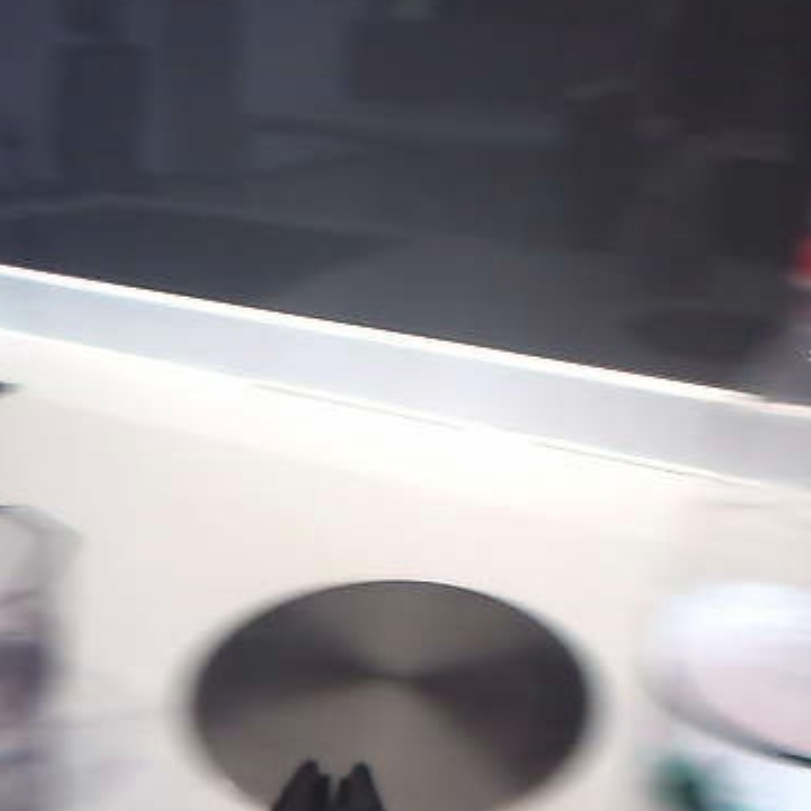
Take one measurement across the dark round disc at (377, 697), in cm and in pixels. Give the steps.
Real size: about 15.3 cm
Edge pixels: (207, 668), (580, 733)
Size in pixels = sqrt((580 - 207)^2 + (733 - 668)^2) = 379 px
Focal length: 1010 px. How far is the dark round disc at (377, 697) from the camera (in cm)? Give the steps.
Distance from the camera = focal length * real size / size in pixels = 1010 * 15.3 / 379 = 40.8 cm
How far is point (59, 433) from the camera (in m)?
0.664
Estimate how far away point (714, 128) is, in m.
0.605
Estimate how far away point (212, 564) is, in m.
0.506
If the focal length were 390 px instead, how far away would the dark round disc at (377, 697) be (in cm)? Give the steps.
Distance from the camera = focal length * real size / size in pixels = 390 * 15.3 / 379 = 15.7 cm
